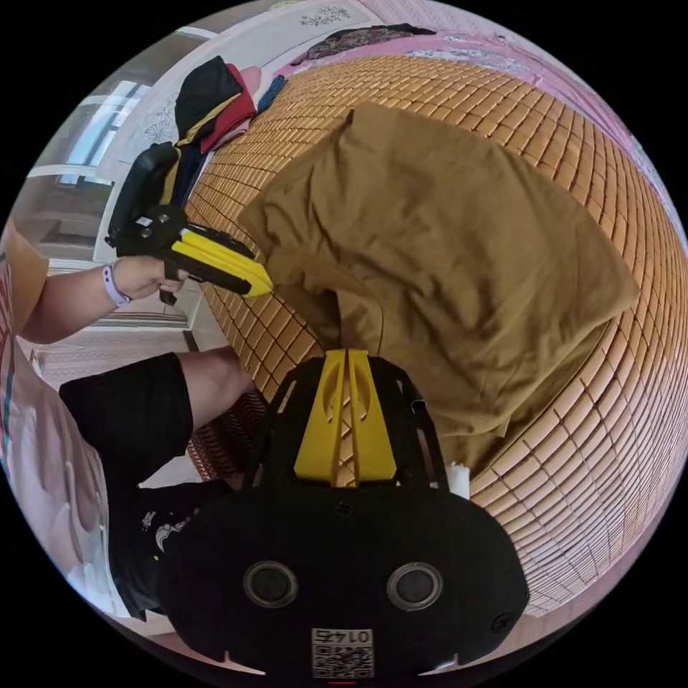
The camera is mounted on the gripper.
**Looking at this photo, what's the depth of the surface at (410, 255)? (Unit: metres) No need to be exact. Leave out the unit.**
0.16

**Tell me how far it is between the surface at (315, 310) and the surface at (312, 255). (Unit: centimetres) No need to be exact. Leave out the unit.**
7

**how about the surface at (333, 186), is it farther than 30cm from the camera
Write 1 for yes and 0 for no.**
0

